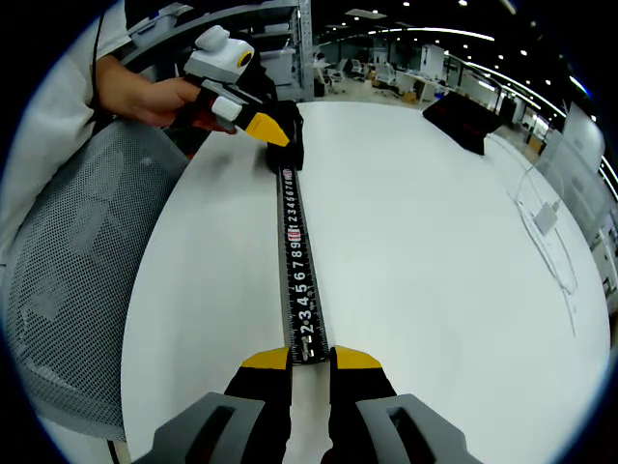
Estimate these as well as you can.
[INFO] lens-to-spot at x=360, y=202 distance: 8.3in
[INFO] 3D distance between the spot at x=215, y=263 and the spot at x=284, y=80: 51.5in
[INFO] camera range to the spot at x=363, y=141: 12.0in
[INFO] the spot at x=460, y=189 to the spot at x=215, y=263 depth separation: 2.2in
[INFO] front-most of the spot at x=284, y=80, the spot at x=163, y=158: the spot at x=163, y=158
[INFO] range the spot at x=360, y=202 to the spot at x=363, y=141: 6.4in
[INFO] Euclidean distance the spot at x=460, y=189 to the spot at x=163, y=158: 18.9in
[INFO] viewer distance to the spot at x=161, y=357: 4.6in
